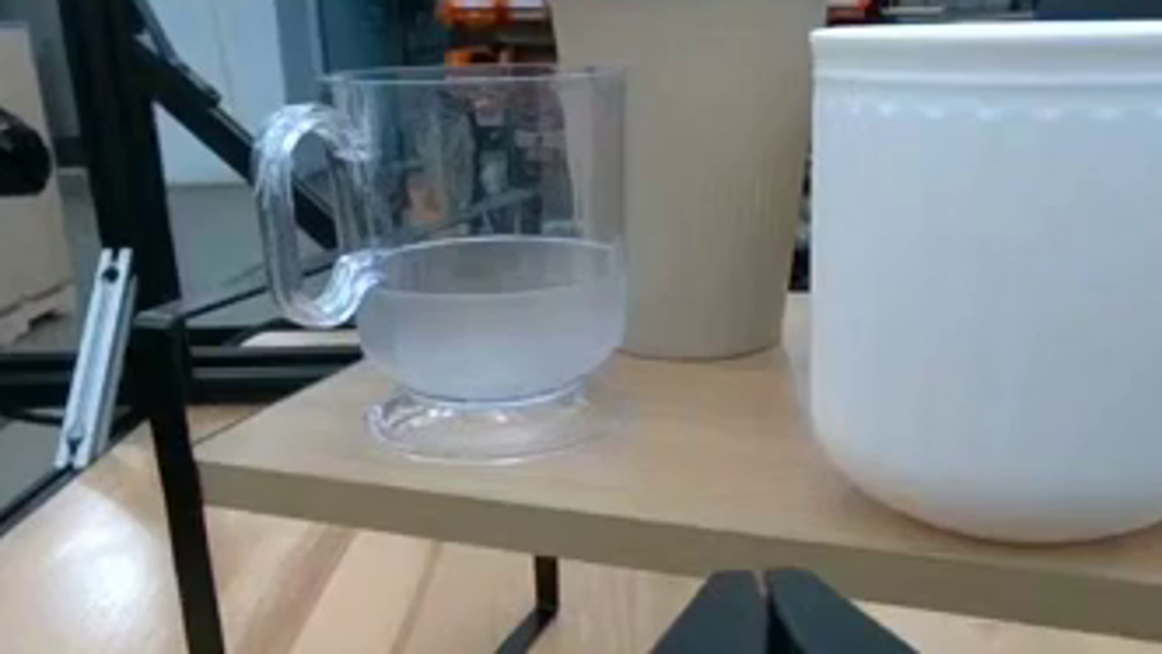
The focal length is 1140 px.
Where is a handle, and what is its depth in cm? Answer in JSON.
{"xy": [327, 309], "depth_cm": 24.0}
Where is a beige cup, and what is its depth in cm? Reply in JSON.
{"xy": [698, 26], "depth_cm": 28.7}
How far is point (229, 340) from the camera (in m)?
0.876
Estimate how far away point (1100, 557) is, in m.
0.204
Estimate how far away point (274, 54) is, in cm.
482.8
